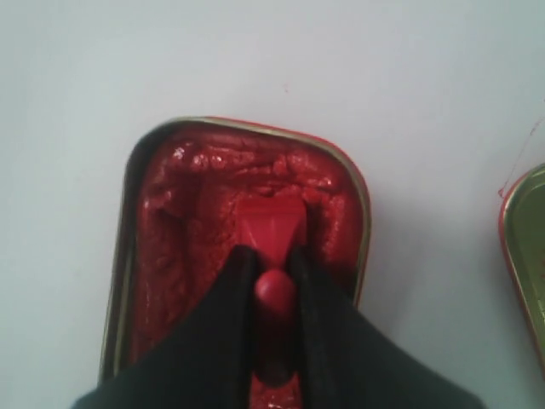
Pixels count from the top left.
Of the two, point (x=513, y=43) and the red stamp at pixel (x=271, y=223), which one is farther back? point (x=513, y=43)
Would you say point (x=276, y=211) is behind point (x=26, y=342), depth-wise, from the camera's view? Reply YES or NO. NO
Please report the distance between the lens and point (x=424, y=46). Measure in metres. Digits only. 0.188
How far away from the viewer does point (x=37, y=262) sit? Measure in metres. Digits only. 0.189
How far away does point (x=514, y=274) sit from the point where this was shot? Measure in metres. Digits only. 0.175
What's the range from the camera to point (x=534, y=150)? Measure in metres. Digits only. 0.183
